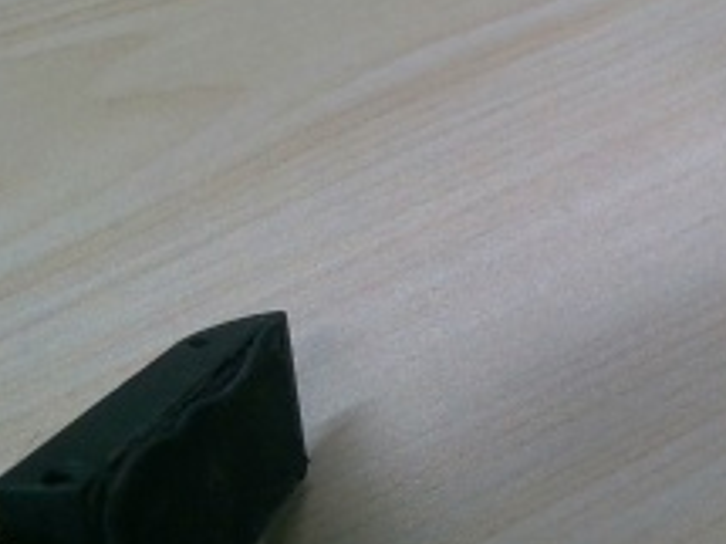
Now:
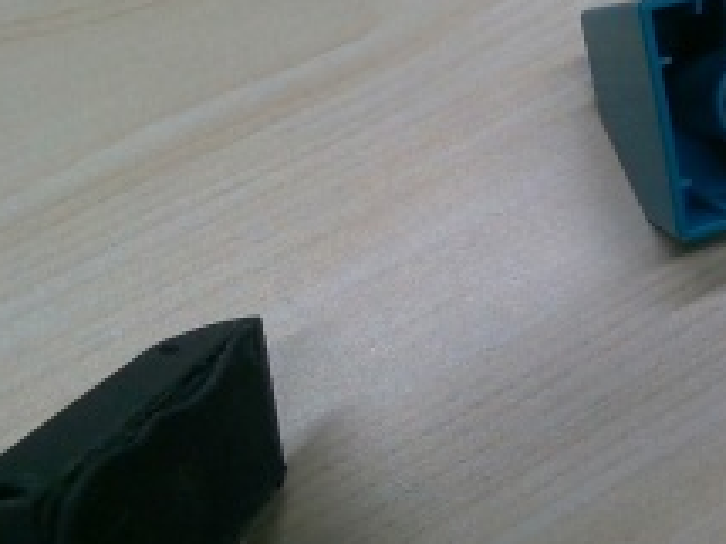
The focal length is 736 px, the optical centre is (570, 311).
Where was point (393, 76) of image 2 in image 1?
[636, 17]
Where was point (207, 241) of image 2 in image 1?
[483, 154]
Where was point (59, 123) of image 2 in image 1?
[330, 46]
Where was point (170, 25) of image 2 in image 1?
out of view
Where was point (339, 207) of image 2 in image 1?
[602, 129]
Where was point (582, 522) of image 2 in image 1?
out of view
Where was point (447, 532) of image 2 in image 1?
out of view
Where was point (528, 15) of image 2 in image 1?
out of view
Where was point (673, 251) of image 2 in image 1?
out of view
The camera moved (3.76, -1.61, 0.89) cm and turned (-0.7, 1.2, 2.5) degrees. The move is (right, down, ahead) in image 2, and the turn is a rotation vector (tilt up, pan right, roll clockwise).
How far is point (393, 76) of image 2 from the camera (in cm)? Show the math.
Match in image 1: (636, 17)
Lens distortion: small
Without the rotation = (636, 17) rotated by (0.7, -1.2, -2.5) degrees = (608, 5)
Disparity in x = 608 − 393 = 215 px
Pixels from centre = 608 − 570 = 38 px
Depth = (focal length × move right − pixels from centre × move ahead) / disparity = (736 × 3.76 − 38 × 0.89) / 215 = (2767.36 − 33.82) / 215 = 2733.54 / 215 = 12.7 cm
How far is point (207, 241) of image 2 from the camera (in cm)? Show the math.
Match in image 1: (483, 154)
Lens distortion: small
Without the rotation = (483, 154) rotated by (0.7, -1.2, -2.5) degrees = (460, 148)
Disparity in x = 460 − 207 = 253 px
Pixels from centre = 460 − 570 = -110 px
Depth = (focal length × move right − pixels from centre × move ahead) / disparity = (736 × 3.76 − (-110) × 0.89) / 253 = (2767.36 − (-97.9)) / 253 = 2865.26 / 253 = 11.3 cm
